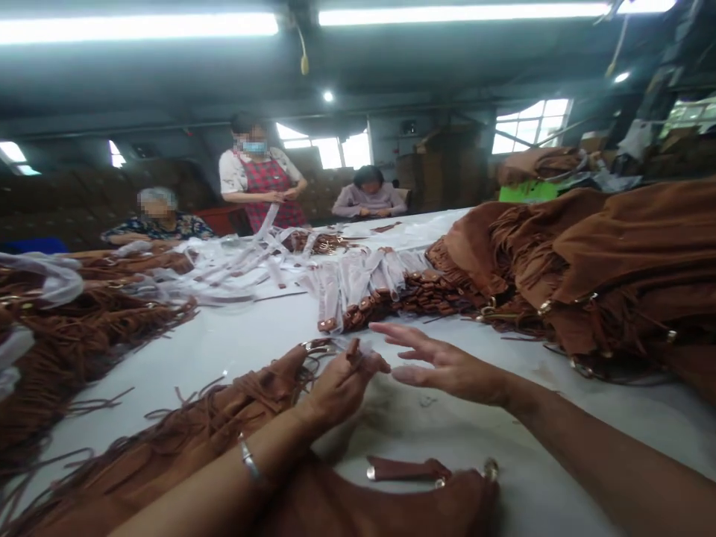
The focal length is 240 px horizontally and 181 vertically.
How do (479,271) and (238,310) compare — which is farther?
(238,310)

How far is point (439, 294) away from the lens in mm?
498

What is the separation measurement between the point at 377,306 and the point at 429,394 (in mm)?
209

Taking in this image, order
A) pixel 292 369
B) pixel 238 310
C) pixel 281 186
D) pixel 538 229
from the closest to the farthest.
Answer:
1. pixel 292 369
2. pixel 538 229
3. pixel 238 310
4. pixel 281 186

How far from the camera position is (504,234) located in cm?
50.0

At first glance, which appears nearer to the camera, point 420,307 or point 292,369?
point 292,369

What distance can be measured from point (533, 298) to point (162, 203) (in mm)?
2175

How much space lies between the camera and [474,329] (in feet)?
1.474

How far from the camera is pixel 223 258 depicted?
40.42 inches

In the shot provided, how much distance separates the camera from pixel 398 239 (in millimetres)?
1078

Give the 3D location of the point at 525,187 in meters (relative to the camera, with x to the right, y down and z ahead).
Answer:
(1.062, -0.686, 1.499)

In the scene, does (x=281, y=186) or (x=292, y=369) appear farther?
(x=281, y=186)

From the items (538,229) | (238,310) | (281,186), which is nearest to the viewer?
(538,229)

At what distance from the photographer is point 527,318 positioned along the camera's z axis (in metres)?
0.409

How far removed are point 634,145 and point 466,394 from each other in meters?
2.174

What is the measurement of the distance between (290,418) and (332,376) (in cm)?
6.3

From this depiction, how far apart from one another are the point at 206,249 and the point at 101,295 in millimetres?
631

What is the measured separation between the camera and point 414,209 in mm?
5714

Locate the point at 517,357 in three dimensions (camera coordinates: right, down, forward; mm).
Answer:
(253, 186, 374)

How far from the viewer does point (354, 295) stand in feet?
1.611

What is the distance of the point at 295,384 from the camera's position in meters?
0.342

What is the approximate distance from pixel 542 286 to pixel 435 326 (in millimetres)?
205

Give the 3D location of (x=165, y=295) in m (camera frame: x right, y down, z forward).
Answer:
(-0.576, 0.108, 0.710)
